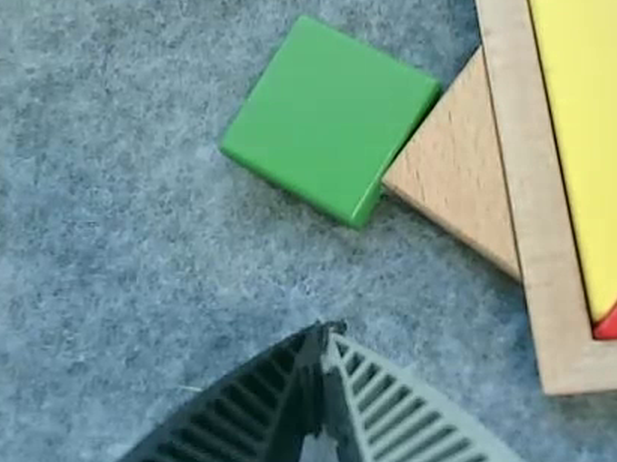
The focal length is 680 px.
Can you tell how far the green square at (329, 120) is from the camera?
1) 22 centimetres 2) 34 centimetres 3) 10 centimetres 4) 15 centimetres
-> 4) 15 centimetres
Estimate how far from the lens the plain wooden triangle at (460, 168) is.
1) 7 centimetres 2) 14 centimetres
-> 2) 14 centimetres
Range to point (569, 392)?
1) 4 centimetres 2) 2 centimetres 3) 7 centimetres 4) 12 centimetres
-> 4) 12 centimetres
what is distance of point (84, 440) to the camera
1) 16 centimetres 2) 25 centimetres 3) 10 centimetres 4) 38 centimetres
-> 1) 16 centimetres
